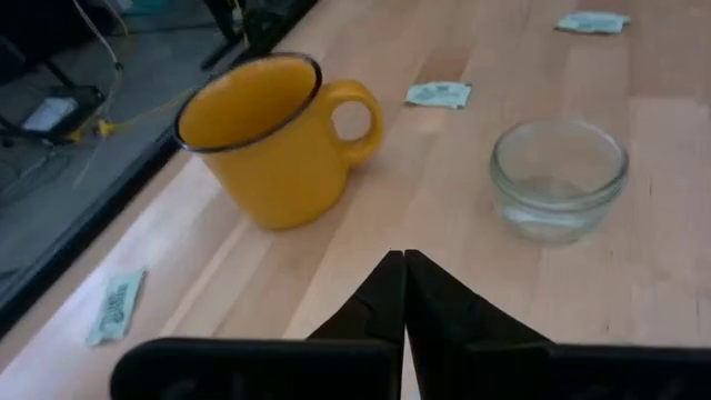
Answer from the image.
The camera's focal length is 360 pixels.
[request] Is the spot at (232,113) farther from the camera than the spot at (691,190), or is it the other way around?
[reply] the spot at (232,113)
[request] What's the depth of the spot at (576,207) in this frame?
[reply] 19.6 cm
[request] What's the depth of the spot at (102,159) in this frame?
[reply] 229.0 cm
